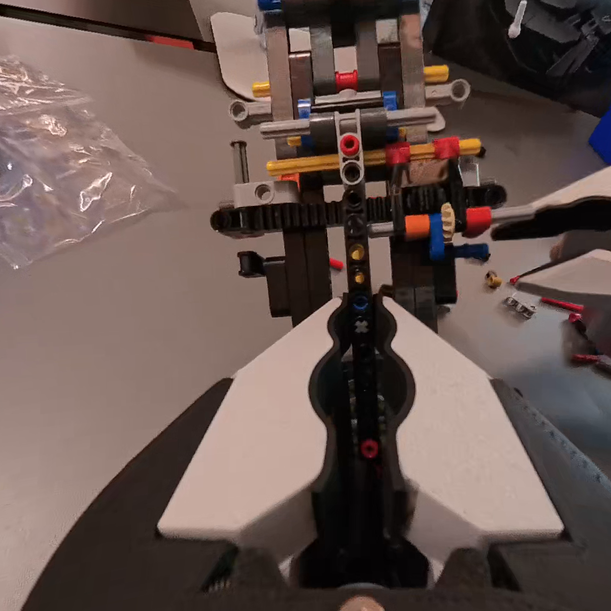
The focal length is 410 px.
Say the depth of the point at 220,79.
39.0 cm
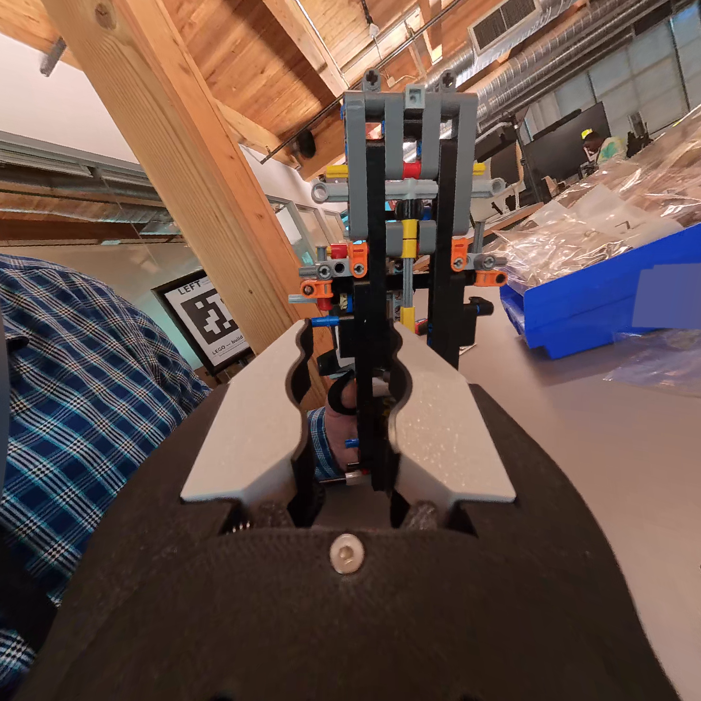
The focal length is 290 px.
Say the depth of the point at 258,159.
394.6 cm
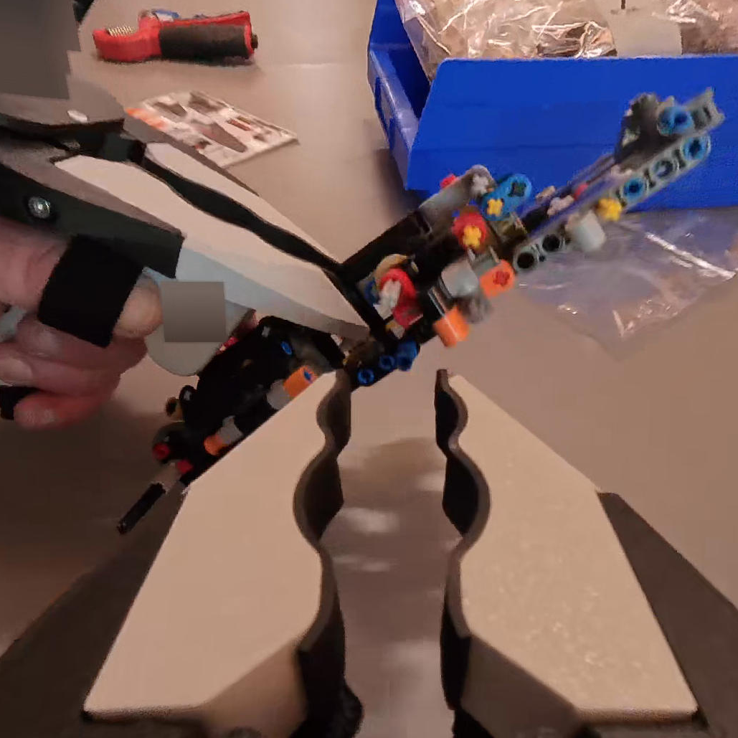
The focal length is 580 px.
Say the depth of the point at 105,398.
24.3 cm
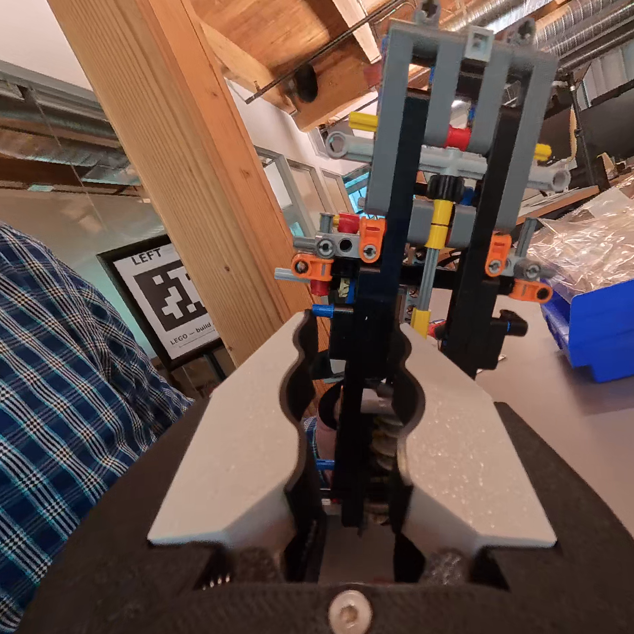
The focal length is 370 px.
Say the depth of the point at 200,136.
70.7 cm
